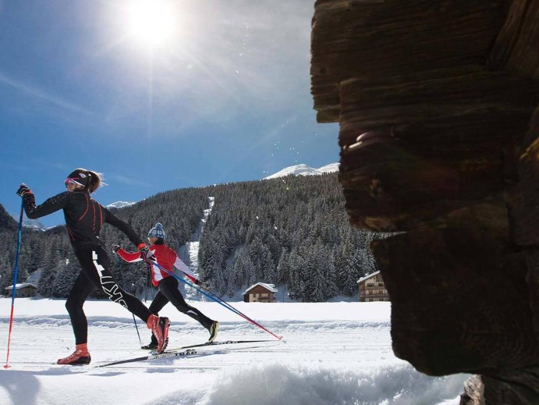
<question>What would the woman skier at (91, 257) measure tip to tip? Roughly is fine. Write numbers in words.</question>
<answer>One hundred forty-seven centimetres.</answer>
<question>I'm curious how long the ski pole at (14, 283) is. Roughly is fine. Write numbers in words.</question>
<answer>One hundred forty-seven centimetres.</answer>
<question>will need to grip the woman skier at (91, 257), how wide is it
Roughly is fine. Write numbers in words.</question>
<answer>Fifty centimetres.</answer>
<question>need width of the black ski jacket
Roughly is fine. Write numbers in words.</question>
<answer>Forty-two centimetres.</answer>
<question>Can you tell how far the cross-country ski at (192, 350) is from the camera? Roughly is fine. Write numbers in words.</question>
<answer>Three hundred sixty-five centimetres.</answer>
